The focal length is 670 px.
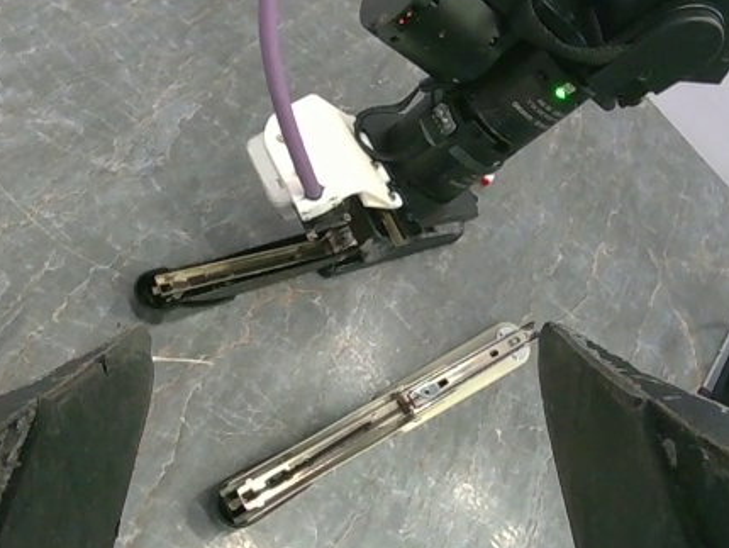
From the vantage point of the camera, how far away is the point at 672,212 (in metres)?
0.75

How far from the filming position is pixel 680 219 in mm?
756

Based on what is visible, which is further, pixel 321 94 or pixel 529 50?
pixel 321 94

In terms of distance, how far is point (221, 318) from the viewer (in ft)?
1.40

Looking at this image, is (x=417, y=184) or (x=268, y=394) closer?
(x=417, y=184)

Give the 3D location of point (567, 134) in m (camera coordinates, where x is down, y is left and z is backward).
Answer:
(-0.151, -0.220, -0.722)

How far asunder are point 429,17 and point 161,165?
9.53 inches

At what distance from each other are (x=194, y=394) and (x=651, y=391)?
33.2 cm

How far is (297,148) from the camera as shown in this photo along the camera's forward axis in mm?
297

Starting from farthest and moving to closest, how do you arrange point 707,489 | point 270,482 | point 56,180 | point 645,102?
point 645,102
point 56,180
point 270,482
point 707,489

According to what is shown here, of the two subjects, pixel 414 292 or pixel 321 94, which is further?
pixel 321 94

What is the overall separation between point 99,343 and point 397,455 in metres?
0.20

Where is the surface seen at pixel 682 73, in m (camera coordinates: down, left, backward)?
(-0.091, -0.144, -0.300)

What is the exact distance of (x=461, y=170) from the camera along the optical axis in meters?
0.36

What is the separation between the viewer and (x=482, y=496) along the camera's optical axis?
0.46 m

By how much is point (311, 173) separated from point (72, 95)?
0.24m

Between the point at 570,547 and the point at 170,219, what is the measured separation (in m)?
0.36

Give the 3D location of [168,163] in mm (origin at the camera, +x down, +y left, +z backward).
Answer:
(-77, 137, -461)

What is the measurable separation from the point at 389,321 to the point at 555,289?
0.19 m

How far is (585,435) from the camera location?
119mm

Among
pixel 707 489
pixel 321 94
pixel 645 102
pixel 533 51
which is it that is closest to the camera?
pixel 707 489

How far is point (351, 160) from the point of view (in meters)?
0.33

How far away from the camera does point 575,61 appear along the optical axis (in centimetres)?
30.5
